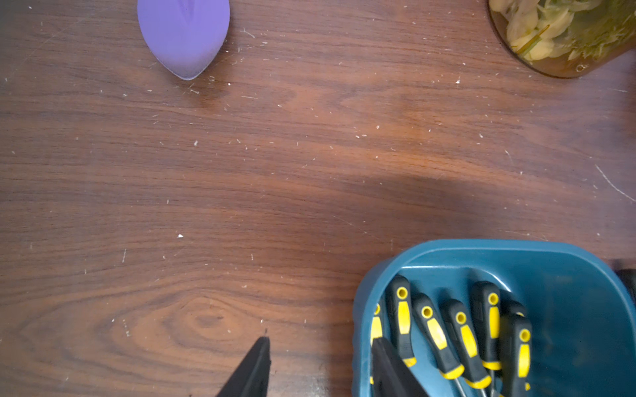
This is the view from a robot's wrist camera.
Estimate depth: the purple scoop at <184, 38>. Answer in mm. 181 mm
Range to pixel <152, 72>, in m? 0.186 m
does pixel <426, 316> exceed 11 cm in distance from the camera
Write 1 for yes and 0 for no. 1
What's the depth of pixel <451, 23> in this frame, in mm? 221 mm
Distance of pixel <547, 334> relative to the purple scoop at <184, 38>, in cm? 34.8 cm
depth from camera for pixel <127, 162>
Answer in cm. 17.6 cm
